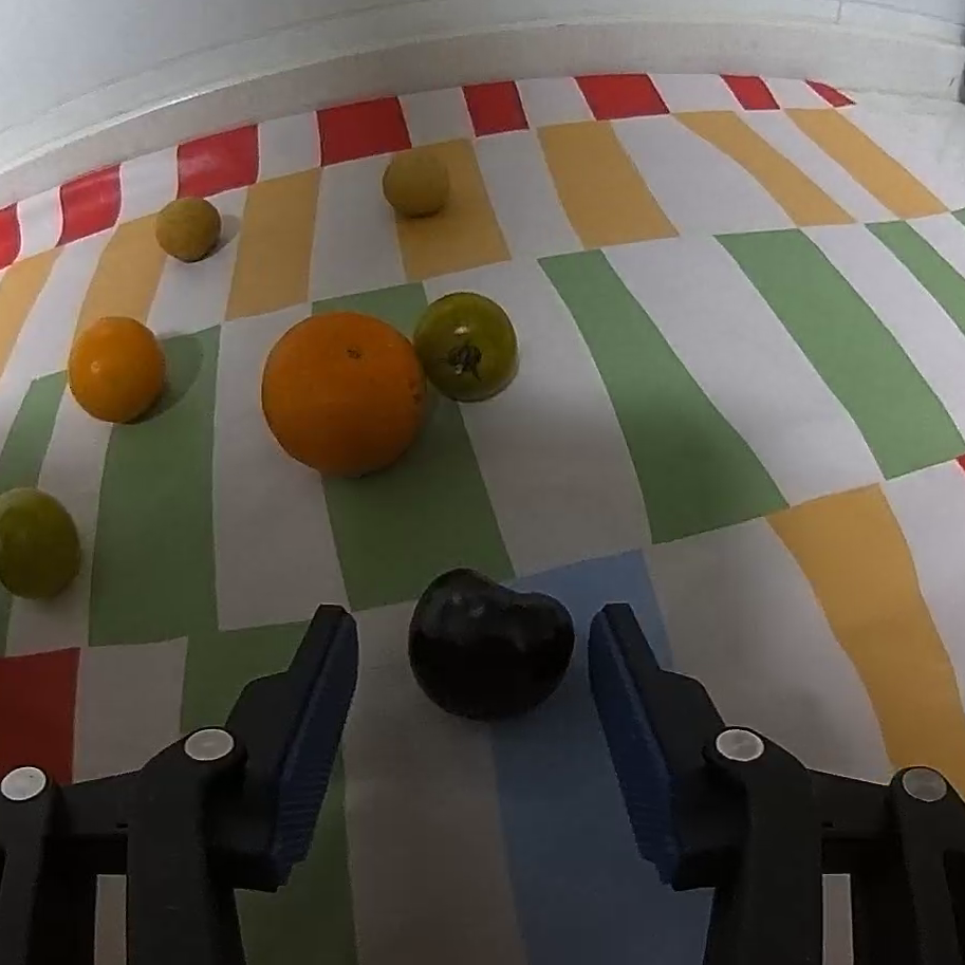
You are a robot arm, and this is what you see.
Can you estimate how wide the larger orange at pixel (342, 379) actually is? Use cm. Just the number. 3.9
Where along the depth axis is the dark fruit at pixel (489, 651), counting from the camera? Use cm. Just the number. 10.9
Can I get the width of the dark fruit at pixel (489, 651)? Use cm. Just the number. 2.9
